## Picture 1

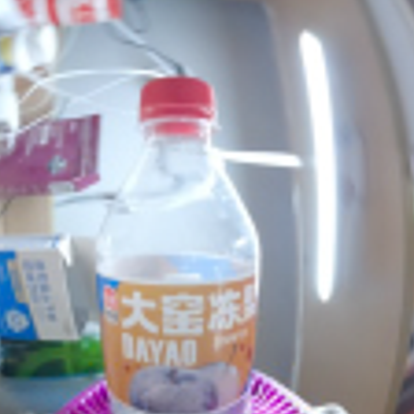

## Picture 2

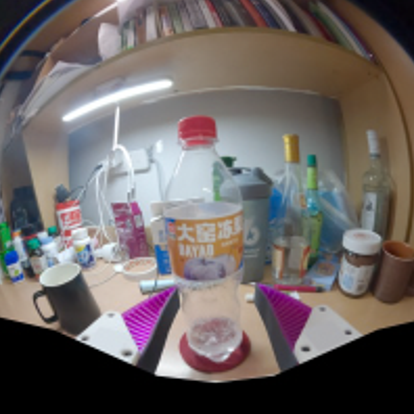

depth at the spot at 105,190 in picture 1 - 23.1 inches
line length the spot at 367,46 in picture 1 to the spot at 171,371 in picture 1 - 13.7 inches
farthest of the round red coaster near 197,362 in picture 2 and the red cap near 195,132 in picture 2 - the round red coaster
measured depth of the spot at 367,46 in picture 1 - 11.0 inches
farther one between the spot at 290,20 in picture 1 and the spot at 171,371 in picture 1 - the spot at 290,20 in picture 1
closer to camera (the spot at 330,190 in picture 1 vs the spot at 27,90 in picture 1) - the spot at 330,190 in picture 1
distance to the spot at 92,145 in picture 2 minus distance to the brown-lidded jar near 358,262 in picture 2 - 16.2 inches
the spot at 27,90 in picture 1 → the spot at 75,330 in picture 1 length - 14.8 inches
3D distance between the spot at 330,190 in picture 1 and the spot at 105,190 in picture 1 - 15.9 inches
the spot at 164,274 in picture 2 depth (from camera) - 15.5 inches
